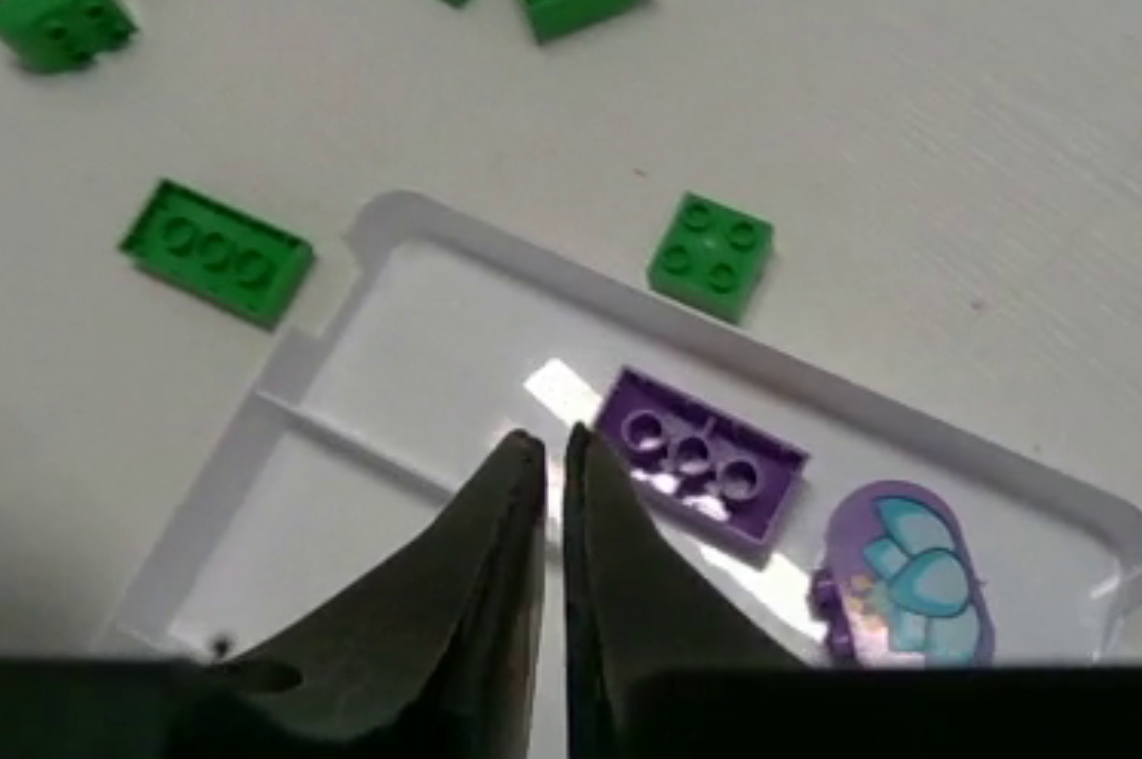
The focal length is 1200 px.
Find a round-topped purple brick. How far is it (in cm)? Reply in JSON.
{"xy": [898, 573], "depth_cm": 33.2}
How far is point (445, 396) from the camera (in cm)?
40.0
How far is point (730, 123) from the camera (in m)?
0.42
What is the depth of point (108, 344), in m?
0.42
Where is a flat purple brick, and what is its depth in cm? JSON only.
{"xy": [702, 457], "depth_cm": 37.1}
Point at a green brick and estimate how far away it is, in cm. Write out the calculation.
Pixel: (711, 252)
Endpoints: (664, 236), (760, 278)
Apparent span = √((760 - 664)² + (278 - 236)²) = 105 px
Actual span ≈ 3.4 cm
Depth = focal length × actual span / apparent span = 1200 × 3.4 / 105 = 38.9 cm
